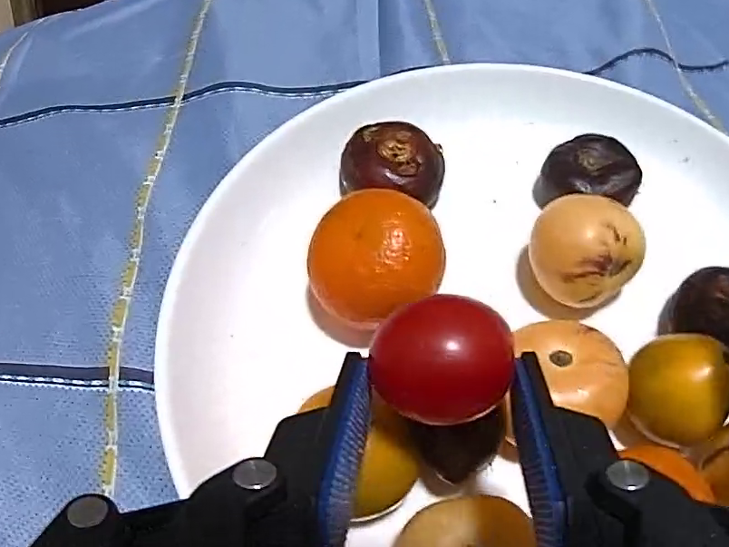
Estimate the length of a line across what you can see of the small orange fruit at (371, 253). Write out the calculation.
Actual span ≈ 4.5 cm
Endpoints: (310, 287), (434, 220)
Apparent span = √((434 − 310)² + (287 − 220)²) = 141 px
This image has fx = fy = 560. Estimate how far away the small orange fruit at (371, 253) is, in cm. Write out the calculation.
Depth = focal length × actual span ÷ apparent span = 560 × 4.5 ÷ 141 = 17.9 cm
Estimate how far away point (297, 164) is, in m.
0.210
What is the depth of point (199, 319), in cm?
16.3
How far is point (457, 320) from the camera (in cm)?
11.3
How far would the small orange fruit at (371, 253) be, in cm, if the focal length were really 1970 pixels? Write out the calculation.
Depth = focal length × actual span ÷ apparent span = 1970 × 4.5 ÷ 141 = 62.9 cm
